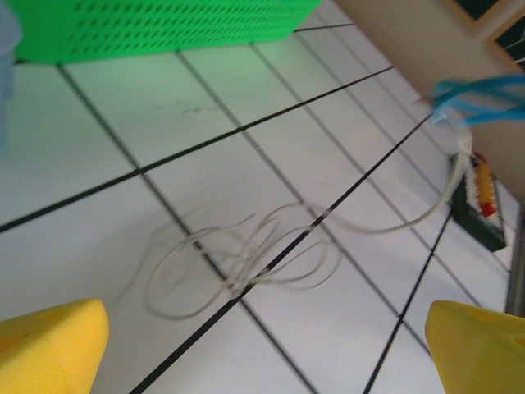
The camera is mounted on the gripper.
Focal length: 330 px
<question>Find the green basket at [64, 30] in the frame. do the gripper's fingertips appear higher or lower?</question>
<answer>Lower</answer>
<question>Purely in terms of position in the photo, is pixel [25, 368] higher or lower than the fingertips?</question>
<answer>Lower</answer>
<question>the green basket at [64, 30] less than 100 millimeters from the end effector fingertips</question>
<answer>No</answer>
